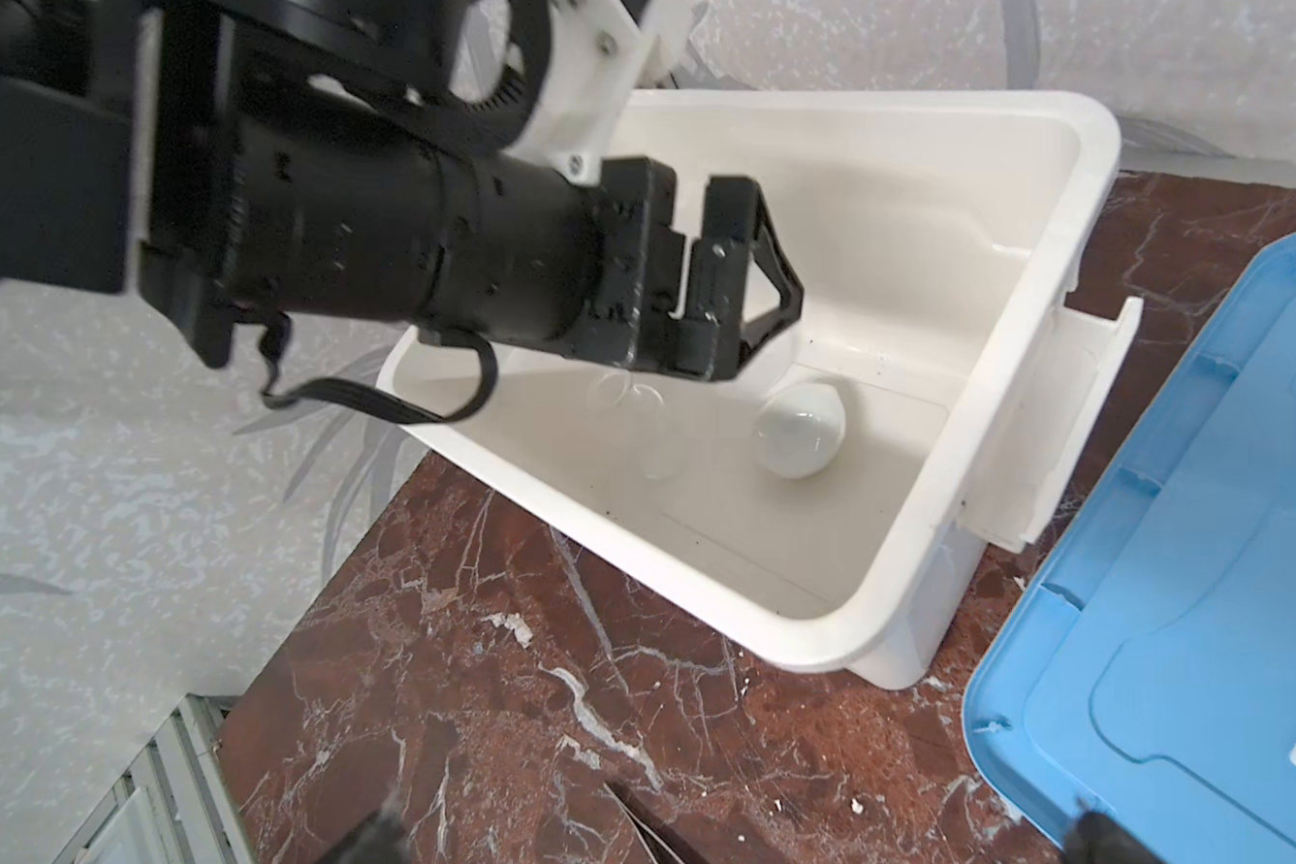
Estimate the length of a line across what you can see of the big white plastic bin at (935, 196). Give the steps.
Real size ≈ 23.4 cm
Edge pixels: (655, 590), (972, 93)
Size in pixels = √((972 - 655)² + (590 - 93)²) = 589 px
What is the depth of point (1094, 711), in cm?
30.7
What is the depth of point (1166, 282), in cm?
39.2
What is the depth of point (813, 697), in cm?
36.8
